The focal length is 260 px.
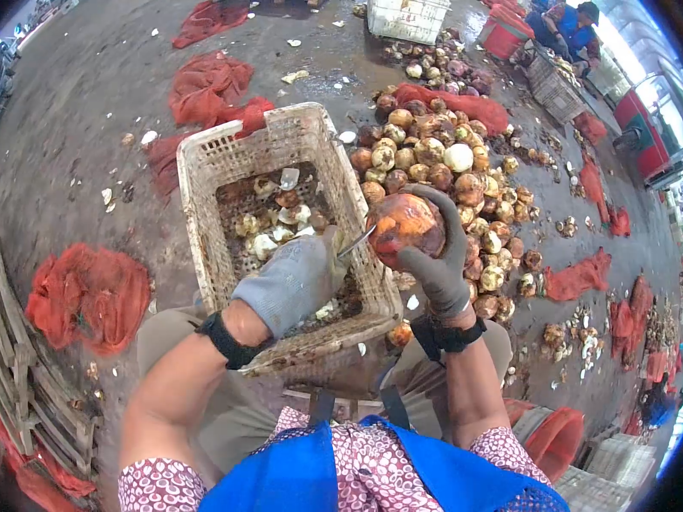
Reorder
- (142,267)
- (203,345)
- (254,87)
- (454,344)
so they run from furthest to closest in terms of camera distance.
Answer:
(254,87) > (142,267) > (454,344) > (203,345)

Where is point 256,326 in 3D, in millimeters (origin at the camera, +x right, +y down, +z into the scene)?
(-80, 67, 233)

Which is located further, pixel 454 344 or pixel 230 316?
pixel 454 344

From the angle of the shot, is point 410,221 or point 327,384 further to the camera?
point 327,384

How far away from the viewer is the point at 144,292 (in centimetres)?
63.3

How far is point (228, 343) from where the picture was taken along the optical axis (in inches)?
8.93

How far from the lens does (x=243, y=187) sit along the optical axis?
73.7 cm

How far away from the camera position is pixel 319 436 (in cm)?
23.6

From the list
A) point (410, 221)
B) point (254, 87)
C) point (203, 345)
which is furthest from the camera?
point (254, 87)

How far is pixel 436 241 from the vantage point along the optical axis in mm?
270

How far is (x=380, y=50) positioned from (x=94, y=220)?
4.663 ft

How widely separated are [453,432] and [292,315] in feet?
0.998

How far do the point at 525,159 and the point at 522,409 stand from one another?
1.070 m

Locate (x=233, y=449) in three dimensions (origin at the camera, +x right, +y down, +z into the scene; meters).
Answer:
(-0.137, 0.256, 0.253)

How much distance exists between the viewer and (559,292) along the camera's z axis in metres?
0.852

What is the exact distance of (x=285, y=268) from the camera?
0.263 metres

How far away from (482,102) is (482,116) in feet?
0.247

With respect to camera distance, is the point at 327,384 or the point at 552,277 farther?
the point at 552,277

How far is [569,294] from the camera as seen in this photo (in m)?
0.870

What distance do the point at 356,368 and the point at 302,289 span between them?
555 millimetres

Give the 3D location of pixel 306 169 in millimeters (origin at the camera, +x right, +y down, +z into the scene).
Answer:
(-106, -269, 777)

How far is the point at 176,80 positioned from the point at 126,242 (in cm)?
75.2

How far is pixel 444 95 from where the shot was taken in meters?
0.850
